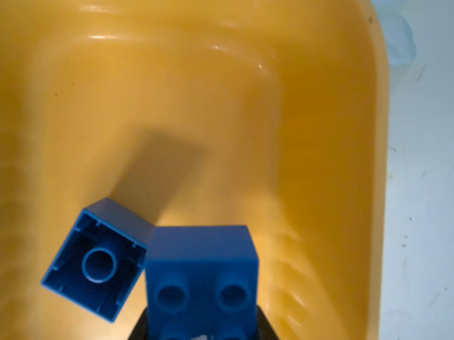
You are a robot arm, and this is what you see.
Within the frame, could more equal-width items be lined up side by side to the left of the small blue brick at (92, 273) than to its right?
A: no
B: yes
A

Would the horizontal pixel coordinate of the centre be smaller than that of the small blue brick at (92, 273)?
A: yes
B: no
B

